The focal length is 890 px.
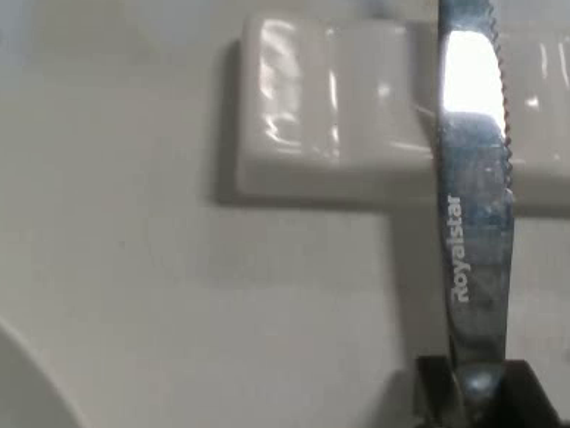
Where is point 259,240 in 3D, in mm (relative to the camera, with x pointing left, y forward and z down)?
(6, 215, 6)

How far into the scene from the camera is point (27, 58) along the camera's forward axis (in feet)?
0.724

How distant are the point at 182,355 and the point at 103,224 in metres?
0.036

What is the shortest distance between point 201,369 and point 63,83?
77mm

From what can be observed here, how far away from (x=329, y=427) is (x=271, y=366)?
0.064 ft

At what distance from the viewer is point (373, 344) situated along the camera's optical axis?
0.211 meters

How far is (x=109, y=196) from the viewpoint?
213 millimetres

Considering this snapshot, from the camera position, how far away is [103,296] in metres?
0.206

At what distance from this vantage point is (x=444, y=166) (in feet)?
0.649

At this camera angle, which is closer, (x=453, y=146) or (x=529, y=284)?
(x=453, y=146)

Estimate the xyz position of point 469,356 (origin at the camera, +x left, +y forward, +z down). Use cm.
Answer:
(-3.7, 17.8, 2.9)

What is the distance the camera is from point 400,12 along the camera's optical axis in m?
0.238

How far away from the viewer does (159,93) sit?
0.730 ft

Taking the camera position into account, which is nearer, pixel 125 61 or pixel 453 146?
pixel 453 146

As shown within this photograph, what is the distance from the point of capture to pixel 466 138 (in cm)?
19.8

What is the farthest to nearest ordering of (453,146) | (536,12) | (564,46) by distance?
1. (536,12)
2. (564,46)
3. (453,146)

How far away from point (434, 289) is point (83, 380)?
8.6 cm

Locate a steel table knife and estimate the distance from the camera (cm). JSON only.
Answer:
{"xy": [470, 193], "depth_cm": 19.4}
